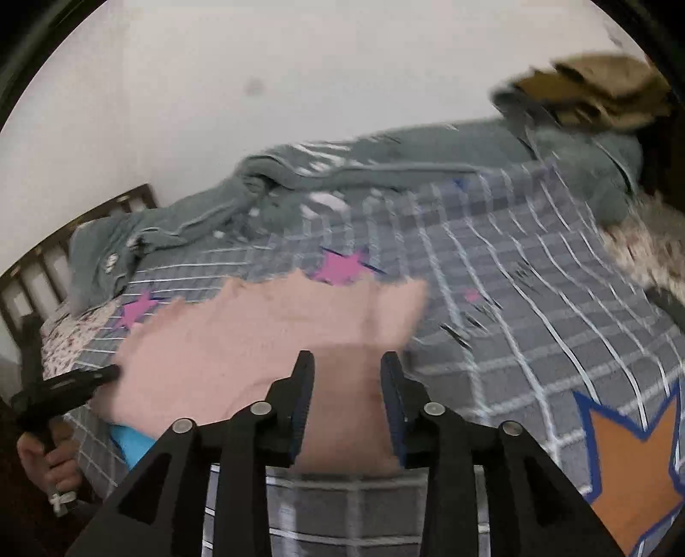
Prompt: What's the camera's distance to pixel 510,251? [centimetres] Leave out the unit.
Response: 31.5

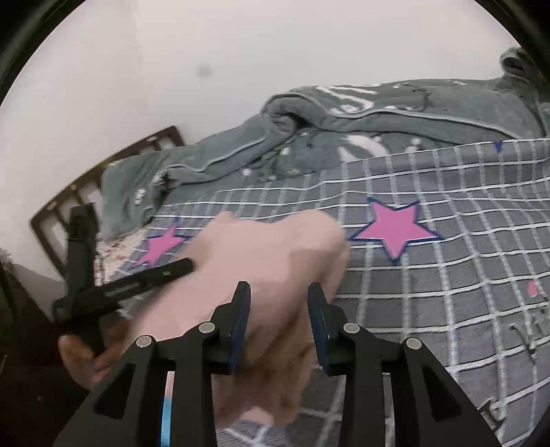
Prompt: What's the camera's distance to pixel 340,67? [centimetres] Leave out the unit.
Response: 55.5

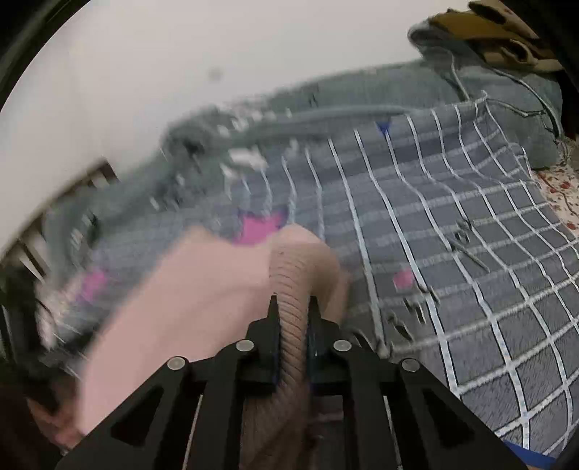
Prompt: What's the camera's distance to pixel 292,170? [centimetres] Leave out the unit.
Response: 35.2

